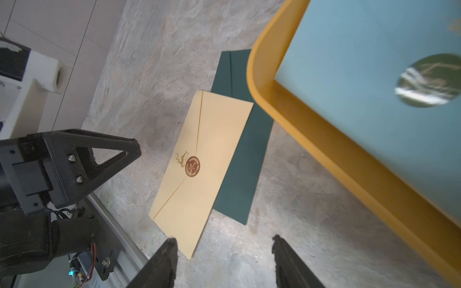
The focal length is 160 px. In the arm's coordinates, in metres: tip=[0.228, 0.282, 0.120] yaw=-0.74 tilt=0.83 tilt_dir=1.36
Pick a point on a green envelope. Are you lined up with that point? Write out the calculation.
Green envelope: at (234, 198)
Where the gripper would land if lowered vertically: (270, 219)
Gap right in the picture ~ -0.046 m
Gap up in the picture ~ 0.020 m
Picture right, in the arm's axes = (cos(yaw), sin(yaw)) = (cos(-0.74), sin(-0.74)) = (0.738, -0.674)
Picture up, in the arm's axes = (-sin(yaw), cos(yaw)) = (0.674, 0.738)
Move = gap right * picture right + gap up * picture up = -0.046 * (0.738, -0.674) + 0.020 * (0.674, 0.738) = (-0.020, 0.046) m
New position = tip + move = (0.228, 0.282) + (-0.020, 0.046) = (0.208, 0.328) m
Length of the move = sqrt((-0.020)**2 + 0.046**2) = 0.050 m
Lined up (within 0.02 m)? 0.050 >= 0.02, so no
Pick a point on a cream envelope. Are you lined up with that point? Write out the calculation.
Cream envelope: at (218, 114)
Where the gripper would land if lowered vertically: (270, 219)
Gap right in the picture ~ -0.070 m
Gap up in the picture ~ 0.137 m
Picture right, in the arm's axes = (cos(yaw), sin(yaw)) = (cos(-0.74), sin(-0.74)) = (0.738, -0.674)
Picture up, in the arm's axes = (-sin(yaw), cos(yaw)) = (0.674, 0.738)
Move = gap right * picture right + gap up * picture up = -0.070 * (0.738, -0.674) + 0.137 * (0.674, 0.738) = (0.041, 0.148) m
New position = tip + move = (0.228, 0.282) + (0.041, 0.148) = (0.269, 0.430) m
Length of the move = sqrt(0.041**2 + 0.148**2) = 0.154 m
Lined up (within 0.02 m)? 0.154 >= 0.02, so no
